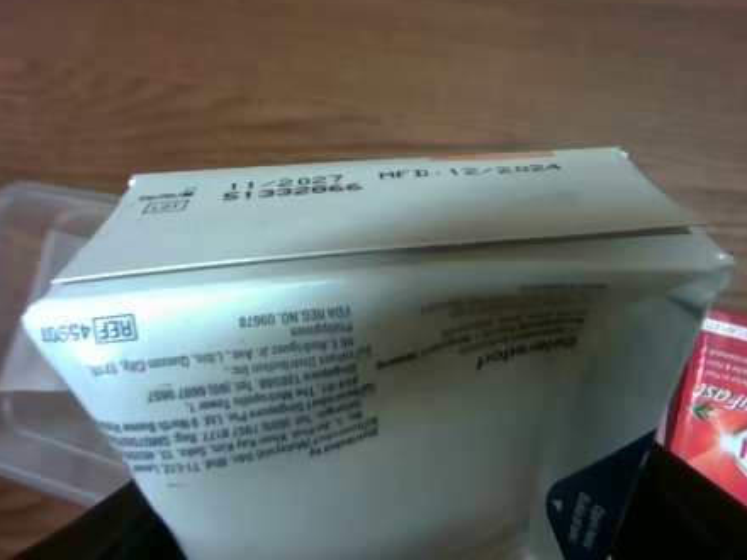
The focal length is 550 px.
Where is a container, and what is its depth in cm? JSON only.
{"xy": [11, 425], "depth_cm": 27.1}
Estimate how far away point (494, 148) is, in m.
0.327
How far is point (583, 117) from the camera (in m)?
0.320
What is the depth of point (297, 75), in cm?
36.1
